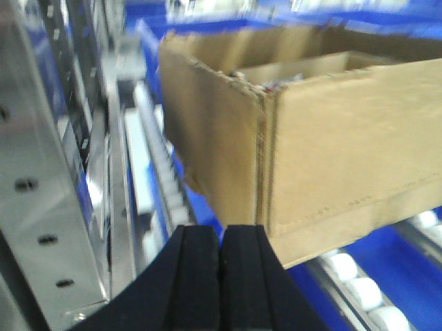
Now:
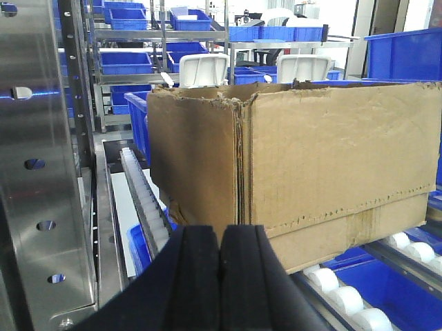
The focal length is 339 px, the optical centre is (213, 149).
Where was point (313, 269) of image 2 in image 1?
[331, 254]
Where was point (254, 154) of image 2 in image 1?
[277, 153]
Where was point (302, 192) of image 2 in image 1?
[328, 184]
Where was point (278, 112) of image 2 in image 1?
[309, 103]
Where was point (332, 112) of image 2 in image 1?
[374, 95]
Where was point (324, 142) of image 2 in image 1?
[360, 130]
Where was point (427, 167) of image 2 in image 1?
out of view
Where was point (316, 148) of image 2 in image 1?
[349, 137]
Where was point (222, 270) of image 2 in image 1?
on the gripper
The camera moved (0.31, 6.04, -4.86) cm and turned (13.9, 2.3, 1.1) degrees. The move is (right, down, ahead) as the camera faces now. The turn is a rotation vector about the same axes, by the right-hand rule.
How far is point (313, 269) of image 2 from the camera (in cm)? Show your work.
Match in image 1: (331, 254)
Lens distortion: small
Corrected for the turn = (331, 254) rotated by (-13.9, -2.3, -1.1) degrees = (331, 349)
Disparity in y = 349 - 269 = 80 px
Pixels from centre = 349 - 149 = 200 px
Depth = (focal length × move down - pixels from centre × move ahead) / disparity = (339 × 6.04 - 200 × (-4.86)) / 80 = (2047.56 - (-972)) / 80 = 3019.56 / 80 = 37.7 cm
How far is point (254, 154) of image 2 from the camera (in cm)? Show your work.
Match in image 1: (277, 153)
Lens distortion: small
Corrected for the turn = (277, 153) rotated by (-13.9, -2.3, -1.1) degrees = (266, 236)
Disparity in y = 236 - 154 = 82 px
Pixels from centre = 236 - 149 = 87 px
Depth = (focal length × move down - pixels from centre × move ahead) / disparity = (339 × 6.04 - 87 × (-4.86)) / 82 = (2047.56 - (-422.82)) / 82 = 2470.38 / 82 = 30.1 cm
